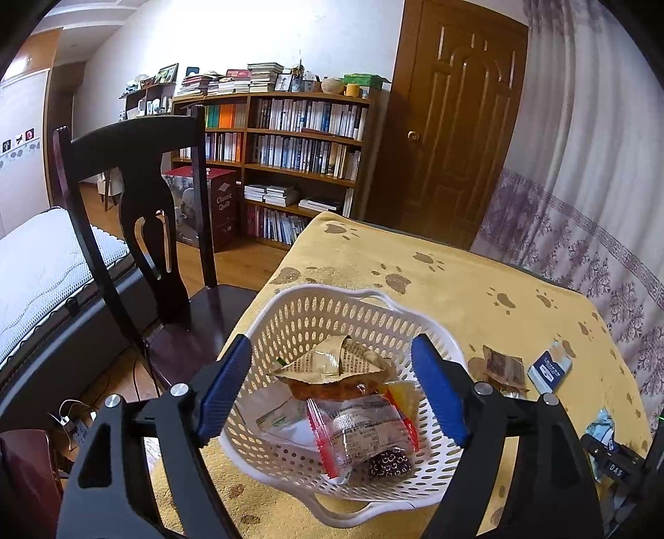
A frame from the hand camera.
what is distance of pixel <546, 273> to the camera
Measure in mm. ~854 millimeters
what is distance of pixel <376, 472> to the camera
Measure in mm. ~138 millimeters
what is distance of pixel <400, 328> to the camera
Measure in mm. ~222 millimeters
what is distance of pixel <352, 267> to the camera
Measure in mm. ~368 millimeters
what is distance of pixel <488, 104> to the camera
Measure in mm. ~1121 millimeters
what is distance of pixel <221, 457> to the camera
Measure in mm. ~135 millimeters
